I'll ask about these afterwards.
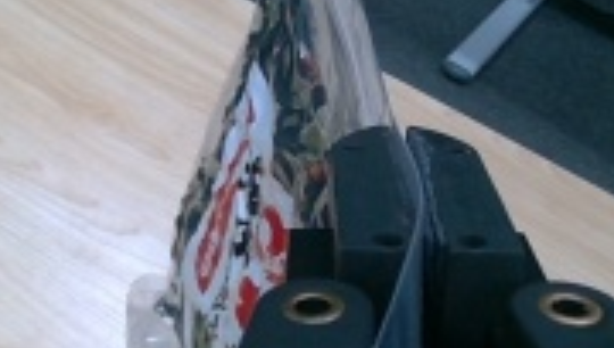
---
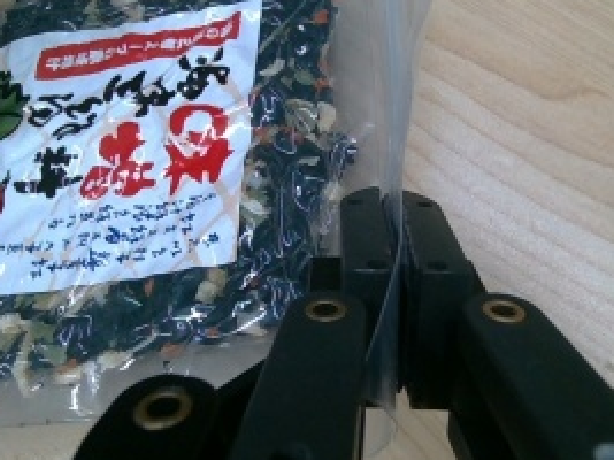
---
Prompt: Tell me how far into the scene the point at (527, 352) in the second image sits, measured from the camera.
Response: 0.06 metres.

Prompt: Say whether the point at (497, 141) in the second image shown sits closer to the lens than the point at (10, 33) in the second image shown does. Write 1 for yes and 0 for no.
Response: 1

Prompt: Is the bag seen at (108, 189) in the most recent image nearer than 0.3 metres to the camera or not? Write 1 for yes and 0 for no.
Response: 1

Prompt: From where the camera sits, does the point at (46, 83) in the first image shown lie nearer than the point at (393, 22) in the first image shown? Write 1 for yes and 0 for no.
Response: 1

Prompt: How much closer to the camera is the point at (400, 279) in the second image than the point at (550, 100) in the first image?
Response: 1.47 metres.

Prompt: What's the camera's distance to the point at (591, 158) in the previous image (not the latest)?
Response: 1.47 metres.

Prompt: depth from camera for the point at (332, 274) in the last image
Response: 0.09 metres.

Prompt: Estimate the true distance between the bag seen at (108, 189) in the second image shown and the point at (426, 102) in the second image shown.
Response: 0.10 metres.

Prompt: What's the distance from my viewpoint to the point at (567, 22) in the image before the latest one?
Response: 1.74 metres.

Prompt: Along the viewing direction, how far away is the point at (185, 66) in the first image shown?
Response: 0.56 metres.

